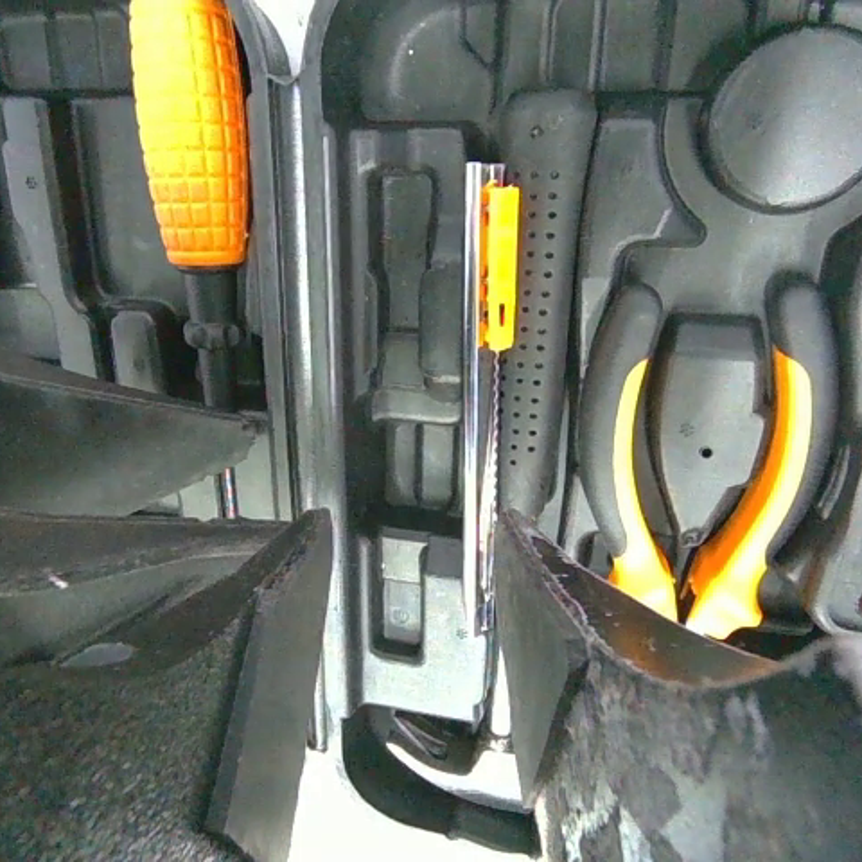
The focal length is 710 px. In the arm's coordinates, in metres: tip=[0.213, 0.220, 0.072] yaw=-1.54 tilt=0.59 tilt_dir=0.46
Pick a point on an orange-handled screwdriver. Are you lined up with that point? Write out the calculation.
Orange-handled screwdriver: pixel (185, 58)
Spot straight below the gripper: (453, 460)
Error right in the picture ≈ -0.062 m
Error up in the picture ≈ 0.097 m
Picture right, in the arm's axes = (cos(yaw), sin(yaw)) = (cos(-1.54), sin(-1.54)) = (0.031, -1.000)
Picture up, in the arm's axes = (-sin(yaw), cos(yaw)) = (1.000, 0.031)
Move = error right × picture right + error up × picture up = -0.062 × (0.031, -1.000) + 0.097 × (1.000, 0.031) = (0.095, 0.065) m
Target = tip + move = (0.213, 0.220) + (0.095, 0.065) = (0.308, 0.285) m
Length of the move = √(0.095² + 0.065²) = 0.115 m
Lined up (within 0.02 m)? 0.115 ≥ 0.02, so no
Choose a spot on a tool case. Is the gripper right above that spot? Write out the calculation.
Tool case: pixel (713, 153)
Spot straight below the gripper: (453, 460)
Error right in the picture ≈ 0.056 m
Error up in the picture ≈ 0.075 m
Picture right, in the arm's axes = (cos(yaw), sin(yaw)) = (cos(-1.54), sin(-1.54)) = (0.031, -1.000)
Picture up, in the arm's axes = (-sin(yaw), cos(yaw)) = (1.000, 0.031)
Move = error right × picture right + error up × picture up = 0.056 × (0.031, -1.000) + 0.075 × (1.000, 0.031) = (0.077, -0.054) m
Target = tip + move = (0.213, 0.220) + (0.077, -0.054) = (0.290, 0.166) m
Length of the move = √(0.077² + (-0.054)²) = 0.094 m
Lined up (within 0.02 m)? 0.094 ≥ 0.02, so no
